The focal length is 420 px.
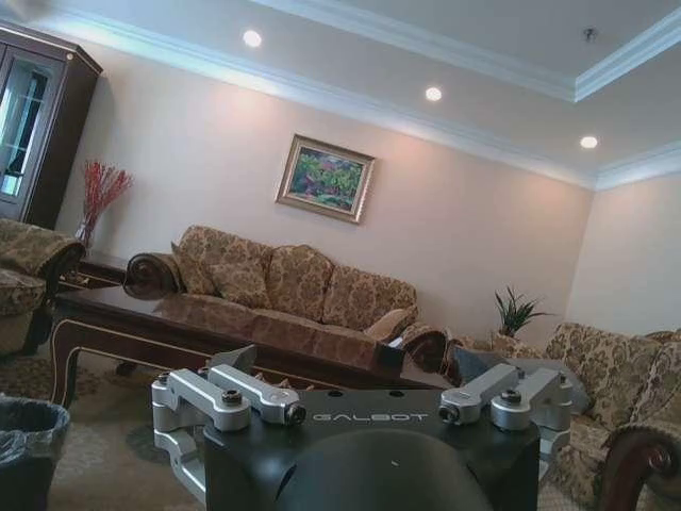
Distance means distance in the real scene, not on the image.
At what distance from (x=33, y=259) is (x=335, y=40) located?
247.2 centimetres

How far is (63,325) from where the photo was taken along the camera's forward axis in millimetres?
1674

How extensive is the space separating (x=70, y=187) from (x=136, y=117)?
0.861 meters

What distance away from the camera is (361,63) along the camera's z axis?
334.3 cm

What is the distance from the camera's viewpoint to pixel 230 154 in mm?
3840

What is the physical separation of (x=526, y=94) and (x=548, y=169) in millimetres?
1265

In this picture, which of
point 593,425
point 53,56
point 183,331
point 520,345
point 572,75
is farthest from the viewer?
point 53,56

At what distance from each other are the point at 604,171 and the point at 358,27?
2858 millimetres

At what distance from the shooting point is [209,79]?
12.584 feet

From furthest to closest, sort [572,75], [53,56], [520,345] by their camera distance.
[53,56], [572,75], [520,345]

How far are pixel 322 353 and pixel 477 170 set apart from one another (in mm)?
2956

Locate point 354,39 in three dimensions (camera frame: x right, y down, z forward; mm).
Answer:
(141, -1603, 3032)

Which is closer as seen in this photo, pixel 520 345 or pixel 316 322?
pixel 520 345

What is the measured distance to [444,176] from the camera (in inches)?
158.87

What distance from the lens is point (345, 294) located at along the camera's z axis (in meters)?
3.566

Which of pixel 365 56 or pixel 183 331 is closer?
pixel 183 331

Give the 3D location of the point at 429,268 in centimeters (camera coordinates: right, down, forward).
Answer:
(89.8, 9.6, 400.1)

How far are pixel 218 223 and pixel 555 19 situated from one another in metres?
2.960

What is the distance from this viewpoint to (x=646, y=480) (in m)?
1.309

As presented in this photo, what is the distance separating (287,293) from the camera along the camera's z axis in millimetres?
3523

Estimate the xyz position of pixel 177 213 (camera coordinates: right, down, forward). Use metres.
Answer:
(-1.441, -0.413, 3.784)

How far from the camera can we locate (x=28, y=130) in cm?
331.1

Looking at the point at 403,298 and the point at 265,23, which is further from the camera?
the point at 403,298
